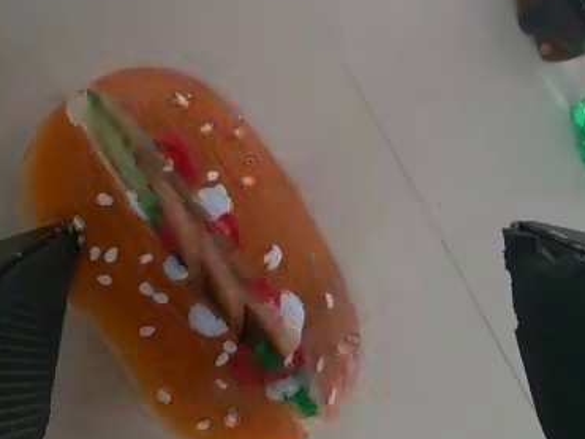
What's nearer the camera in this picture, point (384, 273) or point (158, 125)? point (158, 125)
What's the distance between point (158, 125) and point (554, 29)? Approximately 33.4 cm.
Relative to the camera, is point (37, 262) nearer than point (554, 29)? Yes.
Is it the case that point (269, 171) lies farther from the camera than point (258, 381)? Yes.
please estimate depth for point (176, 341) Looks like 11.4 cm.
